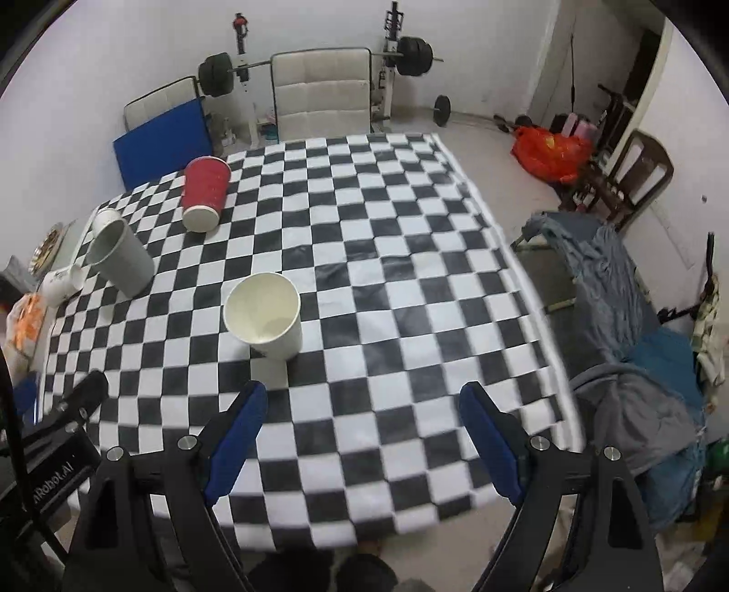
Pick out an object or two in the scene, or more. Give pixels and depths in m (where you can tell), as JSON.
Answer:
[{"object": "clothes-covered chair", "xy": [615, 283]}, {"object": "orange bag", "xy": [548, 153], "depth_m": 1.588}, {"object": "grey cup", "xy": [120, 257]}, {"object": "red cup", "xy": [204, 194], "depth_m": 0.386}]

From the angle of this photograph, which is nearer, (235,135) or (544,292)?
(544,292)

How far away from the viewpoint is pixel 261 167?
507mm

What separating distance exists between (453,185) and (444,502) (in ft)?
1.76

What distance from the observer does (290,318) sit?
0.35 metres

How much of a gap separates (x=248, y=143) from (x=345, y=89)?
53.97 inches

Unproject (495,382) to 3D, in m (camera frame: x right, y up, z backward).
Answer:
(0.172, -0.095, -0.327)

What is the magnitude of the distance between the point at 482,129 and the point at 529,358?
2.81 metres

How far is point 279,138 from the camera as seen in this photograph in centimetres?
108.7

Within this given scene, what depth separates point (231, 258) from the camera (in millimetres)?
399

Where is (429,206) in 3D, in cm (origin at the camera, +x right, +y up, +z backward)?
(11.9, 18.0, -46.5)

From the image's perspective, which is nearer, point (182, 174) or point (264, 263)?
point (264, 263)

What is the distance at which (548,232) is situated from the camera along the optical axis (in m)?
1.12

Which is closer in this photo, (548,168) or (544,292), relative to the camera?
(544,292)

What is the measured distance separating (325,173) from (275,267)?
0.23 metres

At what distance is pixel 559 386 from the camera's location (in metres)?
0.32

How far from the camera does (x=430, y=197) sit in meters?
0.48

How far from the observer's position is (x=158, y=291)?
36.9cm
